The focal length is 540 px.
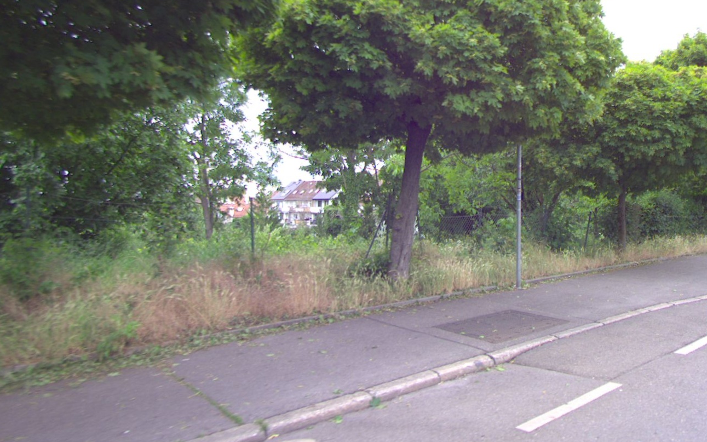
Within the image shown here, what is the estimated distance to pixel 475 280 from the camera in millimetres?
9536

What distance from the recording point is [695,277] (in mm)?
10619

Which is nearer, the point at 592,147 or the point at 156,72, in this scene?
the point at 156,72

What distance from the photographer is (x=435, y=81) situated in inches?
321

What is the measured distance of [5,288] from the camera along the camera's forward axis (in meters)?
6.14

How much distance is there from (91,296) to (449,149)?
5443 mm

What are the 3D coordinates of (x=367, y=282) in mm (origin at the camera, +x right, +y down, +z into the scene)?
(239, 942, 8774)

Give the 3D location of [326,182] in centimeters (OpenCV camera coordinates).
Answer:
(-124, -176, 2602)

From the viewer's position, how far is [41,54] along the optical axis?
4231 mm

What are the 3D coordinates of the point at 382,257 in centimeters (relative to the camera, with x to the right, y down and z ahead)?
(48, 57, 886)

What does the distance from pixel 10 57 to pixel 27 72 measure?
0.18m

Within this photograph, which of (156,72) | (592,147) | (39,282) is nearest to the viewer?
(156,72)

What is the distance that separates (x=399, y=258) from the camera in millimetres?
8669

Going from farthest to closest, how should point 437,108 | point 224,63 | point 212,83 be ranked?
1. point 437,108
2. point 224,63
3. point 212,83

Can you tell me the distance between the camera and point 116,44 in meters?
4.48

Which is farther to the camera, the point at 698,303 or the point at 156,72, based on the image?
the point at 698,303

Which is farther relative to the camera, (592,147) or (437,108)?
(592,147)

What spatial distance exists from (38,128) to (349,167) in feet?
56.8

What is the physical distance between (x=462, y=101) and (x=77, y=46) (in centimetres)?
402

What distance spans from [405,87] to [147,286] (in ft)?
13.1

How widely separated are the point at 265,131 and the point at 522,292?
502 centimetres

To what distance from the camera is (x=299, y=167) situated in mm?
27650

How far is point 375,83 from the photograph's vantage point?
22.3 ft
